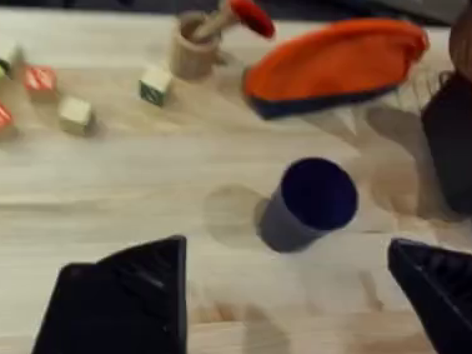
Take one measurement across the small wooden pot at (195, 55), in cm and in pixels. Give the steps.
Actual size ≈ 5.3 cm
Opposite edges: (173, 43), (218, 48)
Size in the image = √((218 - 173)² + (48 - 43)²) = 45 px
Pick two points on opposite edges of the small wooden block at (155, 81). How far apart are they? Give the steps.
Actual size ≈ 3.9 cm
Opposite edges: (149, 101), (159, 69)
Size in the image = √((159 - 149)² + (101 - 69)²) = 34 px
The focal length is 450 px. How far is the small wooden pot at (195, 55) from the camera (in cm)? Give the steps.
Depth = focal length · actual size / size in the image = 450 · 5.3 / 45 = 53.0 cm
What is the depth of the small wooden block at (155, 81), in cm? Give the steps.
Depth = focal length · actual size / size in the image = 450 · 3.9 / 34 = 51.6 cm
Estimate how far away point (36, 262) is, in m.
0.461
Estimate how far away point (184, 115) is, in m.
0.556
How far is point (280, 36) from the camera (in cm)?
63.2
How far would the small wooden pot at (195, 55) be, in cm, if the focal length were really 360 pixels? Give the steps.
Depth = focal length · actual size / size in the image = 360 · 5.3 / 45 = 42.4 cm
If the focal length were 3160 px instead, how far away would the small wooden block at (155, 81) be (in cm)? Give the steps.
Depth = focal length · actual size / size in the image = 3160 · 3.9 / 34 = 362.5 cm
